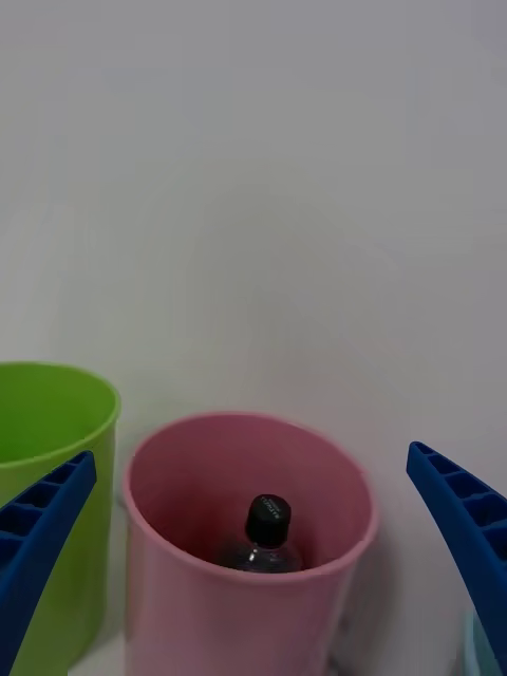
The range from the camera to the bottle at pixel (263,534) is 11.6 inches.
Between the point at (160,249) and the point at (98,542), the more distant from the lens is the point at (160,249).
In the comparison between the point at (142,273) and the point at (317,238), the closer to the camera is the point at (317,238).
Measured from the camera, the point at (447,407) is 11.0 inches away.
